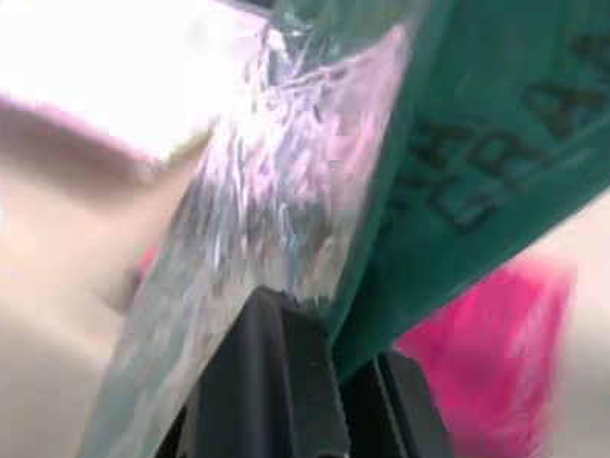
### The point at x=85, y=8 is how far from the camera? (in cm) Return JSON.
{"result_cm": 50.8}

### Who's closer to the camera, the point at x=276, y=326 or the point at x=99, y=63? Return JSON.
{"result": "point at x=276, y=326"}

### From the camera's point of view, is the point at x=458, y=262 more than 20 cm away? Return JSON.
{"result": false}

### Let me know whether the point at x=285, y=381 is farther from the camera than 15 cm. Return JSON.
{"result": false}

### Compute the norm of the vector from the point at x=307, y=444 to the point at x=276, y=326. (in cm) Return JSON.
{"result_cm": 1.6}

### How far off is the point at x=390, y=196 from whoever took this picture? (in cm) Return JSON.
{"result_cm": 7.4}

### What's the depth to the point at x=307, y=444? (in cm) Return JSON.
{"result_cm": 6.1}

